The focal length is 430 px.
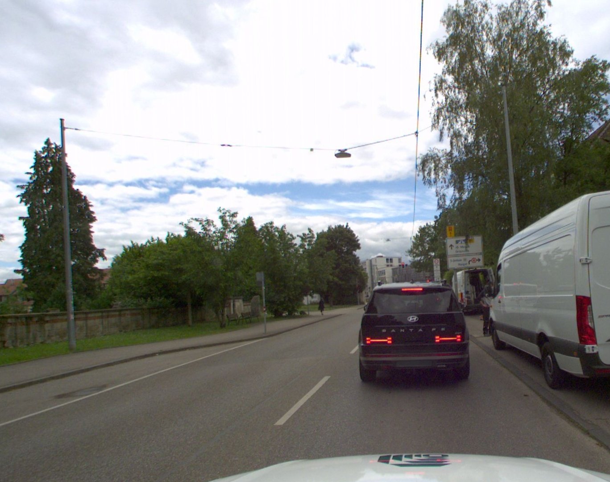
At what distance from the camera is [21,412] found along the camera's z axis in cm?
835

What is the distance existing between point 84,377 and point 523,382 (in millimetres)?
10391

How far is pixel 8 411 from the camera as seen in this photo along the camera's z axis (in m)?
8.54

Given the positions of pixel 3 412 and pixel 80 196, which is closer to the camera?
pixel 3 412

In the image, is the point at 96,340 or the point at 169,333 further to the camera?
the point at 169,333

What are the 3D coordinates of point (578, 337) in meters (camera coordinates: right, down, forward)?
(3.25, 1.11, 4.50)

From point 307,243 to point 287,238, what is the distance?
8.89 feet

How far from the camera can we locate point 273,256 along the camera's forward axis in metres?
33.6

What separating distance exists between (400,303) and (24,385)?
8660 mm

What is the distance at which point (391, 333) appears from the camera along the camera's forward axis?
6.65 metres

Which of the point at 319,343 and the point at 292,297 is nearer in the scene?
the point at 319,343

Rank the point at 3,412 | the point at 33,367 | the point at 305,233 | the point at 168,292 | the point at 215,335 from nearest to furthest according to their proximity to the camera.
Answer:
the point at 3,412 < the point at 33,367 < the point at 215,335 < the point at 168,292 < the point at 305,233

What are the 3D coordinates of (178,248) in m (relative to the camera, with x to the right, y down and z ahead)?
(-7.13, 0.59, 28.54)

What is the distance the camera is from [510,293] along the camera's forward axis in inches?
309

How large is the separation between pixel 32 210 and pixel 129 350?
42435 mm

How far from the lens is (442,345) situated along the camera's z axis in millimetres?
6279

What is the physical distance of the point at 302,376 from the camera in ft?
26.5

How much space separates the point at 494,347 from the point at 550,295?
16.4ft

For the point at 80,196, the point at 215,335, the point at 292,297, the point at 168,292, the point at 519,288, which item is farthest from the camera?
the point at 80,196

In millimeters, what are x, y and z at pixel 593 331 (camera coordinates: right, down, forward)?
(3315, 1003, 4318)

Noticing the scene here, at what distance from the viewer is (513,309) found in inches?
299

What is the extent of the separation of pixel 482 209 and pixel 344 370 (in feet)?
49.7

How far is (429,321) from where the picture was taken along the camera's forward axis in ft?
20.9
